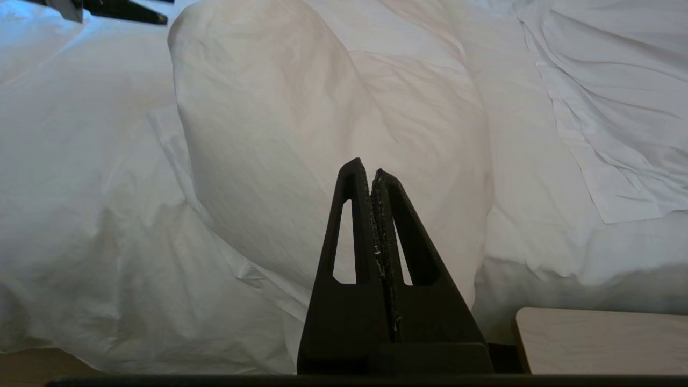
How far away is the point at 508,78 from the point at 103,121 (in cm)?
71.7

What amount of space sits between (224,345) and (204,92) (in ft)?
1.12

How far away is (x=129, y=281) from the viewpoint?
459 mm

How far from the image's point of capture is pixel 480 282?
1.485 ft

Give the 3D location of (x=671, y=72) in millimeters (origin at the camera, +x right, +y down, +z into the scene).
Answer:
(474, -176, 495)

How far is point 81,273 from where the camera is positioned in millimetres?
444

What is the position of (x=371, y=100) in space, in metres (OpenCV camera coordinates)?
(0.028, -0.098, 0.361)

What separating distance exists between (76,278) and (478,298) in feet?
1.74

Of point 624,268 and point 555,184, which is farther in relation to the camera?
point 555,184

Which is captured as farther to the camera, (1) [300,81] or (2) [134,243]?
(2) [134,243]

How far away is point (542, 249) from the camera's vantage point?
434 mm

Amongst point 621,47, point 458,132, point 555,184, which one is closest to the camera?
point 458,132

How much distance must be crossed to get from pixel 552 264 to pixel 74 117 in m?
0.71

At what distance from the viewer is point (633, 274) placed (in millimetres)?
421

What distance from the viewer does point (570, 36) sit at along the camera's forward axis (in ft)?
2.35

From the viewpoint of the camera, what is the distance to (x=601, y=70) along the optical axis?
600 millimetres

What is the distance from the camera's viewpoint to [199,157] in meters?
0.33

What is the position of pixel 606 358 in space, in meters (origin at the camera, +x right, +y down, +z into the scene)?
(0.281, 0.177, 0.365)

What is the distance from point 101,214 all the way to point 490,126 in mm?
589

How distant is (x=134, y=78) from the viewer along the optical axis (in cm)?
60.1

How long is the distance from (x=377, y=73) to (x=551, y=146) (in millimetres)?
300

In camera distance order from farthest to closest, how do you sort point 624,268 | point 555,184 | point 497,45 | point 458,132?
point 497,45, point 555,184, point 624,268, point 458,132
